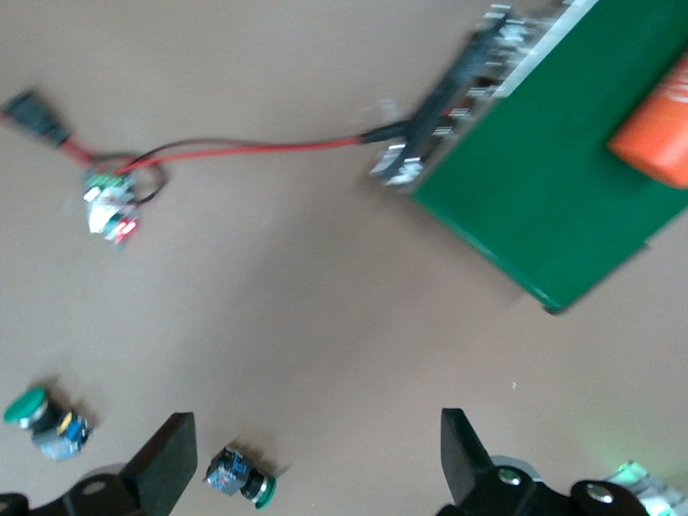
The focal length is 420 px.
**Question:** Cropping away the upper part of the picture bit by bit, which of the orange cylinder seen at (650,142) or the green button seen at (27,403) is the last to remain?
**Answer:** the green button

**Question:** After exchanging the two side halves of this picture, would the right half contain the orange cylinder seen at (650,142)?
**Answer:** no

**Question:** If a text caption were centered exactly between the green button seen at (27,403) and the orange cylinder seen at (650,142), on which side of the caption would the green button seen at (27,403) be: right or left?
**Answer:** left

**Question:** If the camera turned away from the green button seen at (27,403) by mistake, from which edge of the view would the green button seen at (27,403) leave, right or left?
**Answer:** left

